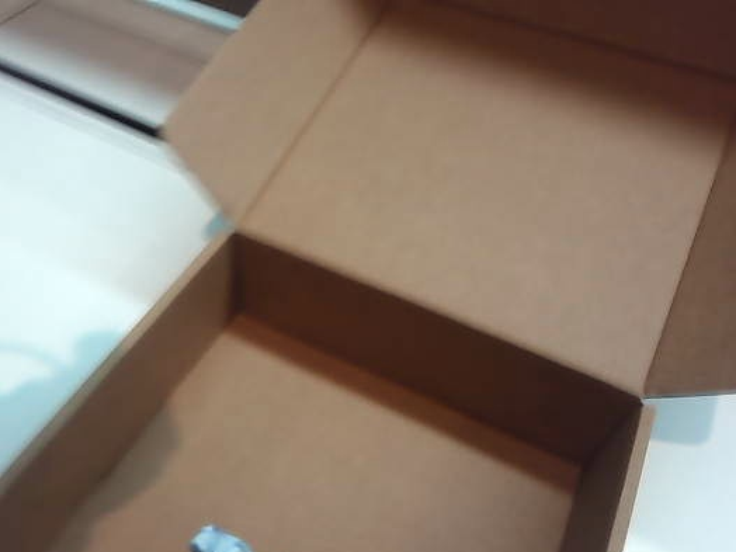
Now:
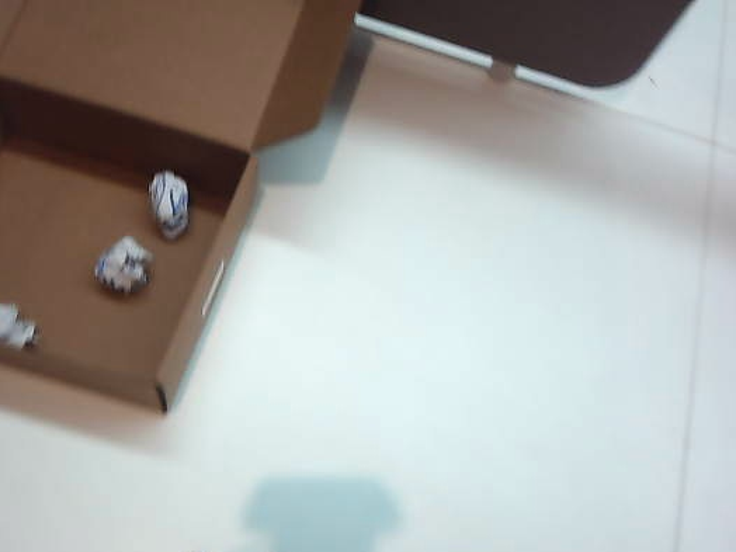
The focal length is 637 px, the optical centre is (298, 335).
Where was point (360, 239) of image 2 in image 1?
out of view
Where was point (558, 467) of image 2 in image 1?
out of view
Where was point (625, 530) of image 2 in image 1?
out of view
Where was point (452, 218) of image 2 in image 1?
out of view
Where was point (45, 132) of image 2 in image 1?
[288, 316]
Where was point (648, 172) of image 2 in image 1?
out of view
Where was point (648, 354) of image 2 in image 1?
out of view
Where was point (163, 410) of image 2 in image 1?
out of view
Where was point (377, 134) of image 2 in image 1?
out of view
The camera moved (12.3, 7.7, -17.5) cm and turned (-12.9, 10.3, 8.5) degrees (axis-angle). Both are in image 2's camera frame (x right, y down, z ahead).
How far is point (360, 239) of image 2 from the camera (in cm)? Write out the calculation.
Match in image 1: out of view, so can't triangulate
Depth by eye ≈ 49.8 cm
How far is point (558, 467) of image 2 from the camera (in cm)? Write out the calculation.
Match in image 1: out of view, so can't triangulate
Depth by eye ≈ 43.9 cm
